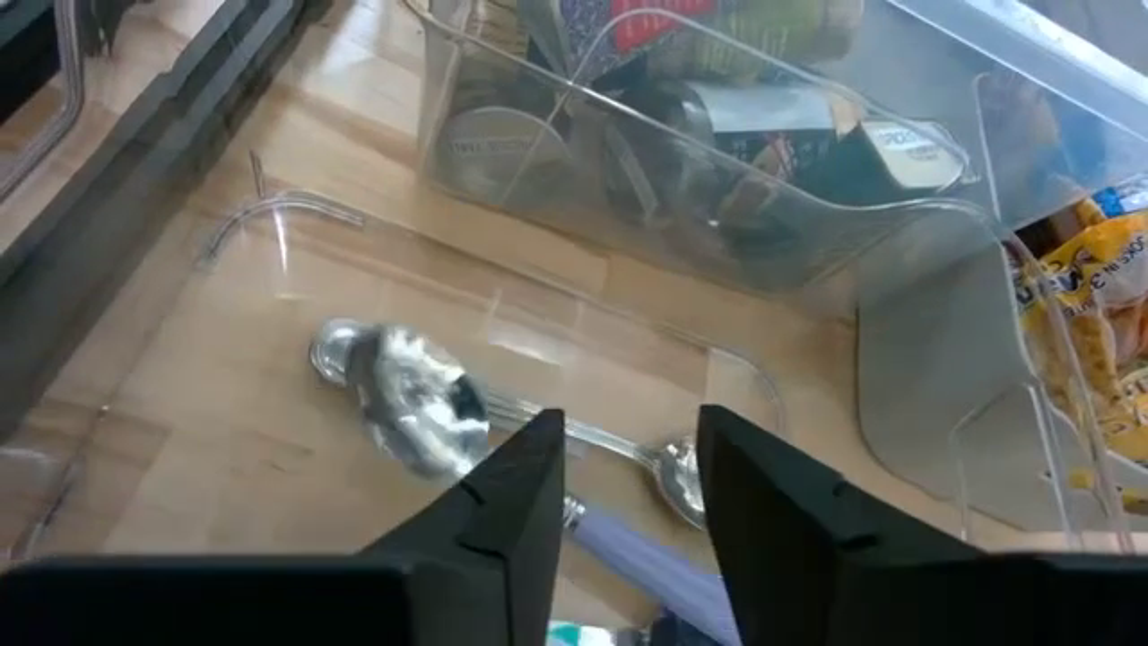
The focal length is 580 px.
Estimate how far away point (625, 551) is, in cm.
18.5
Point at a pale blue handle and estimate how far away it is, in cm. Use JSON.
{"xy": [648, 564], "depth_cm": 18.6}
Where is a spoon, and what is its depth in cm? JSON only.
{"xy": [417, 392], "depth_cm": 17.7}
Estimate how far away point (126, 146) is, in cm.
17.8
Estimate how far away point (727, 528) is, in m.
0.089
